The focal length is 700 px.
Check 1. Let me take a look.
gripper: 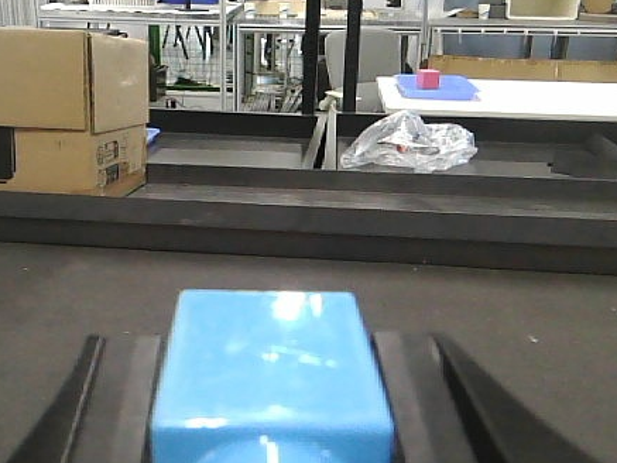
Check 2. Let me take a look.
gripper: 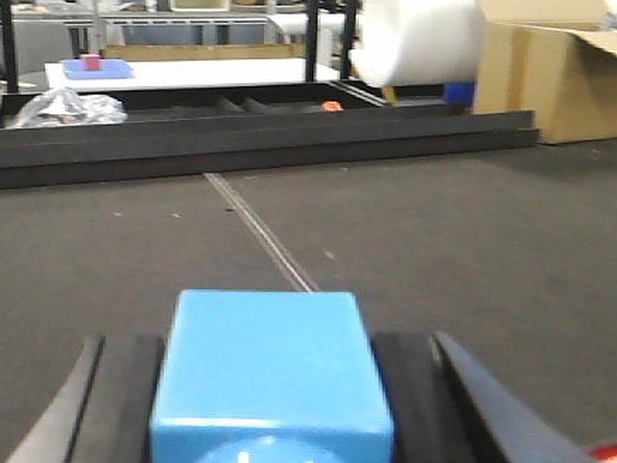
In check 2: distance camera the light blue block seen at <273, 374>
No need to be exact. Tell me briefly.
It's 9 cm away.
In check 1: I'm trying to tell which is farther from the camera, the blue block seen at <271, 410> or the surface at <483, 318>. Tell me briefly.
The surface at <483, 318> is further.
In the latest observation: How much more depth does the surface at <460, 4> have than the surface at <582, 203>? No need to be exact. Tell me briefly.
By about 48 cm.
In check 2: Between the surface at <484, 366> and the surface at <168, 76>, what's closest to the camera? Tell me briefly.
The nearer one is the surface at <484, 366>.
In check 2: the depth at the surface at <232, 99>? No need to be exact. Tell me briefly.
Its depth is about 202 cm.
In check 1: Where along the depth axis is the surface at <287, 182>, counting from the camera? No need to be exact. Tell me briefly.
Close to 113 cm.
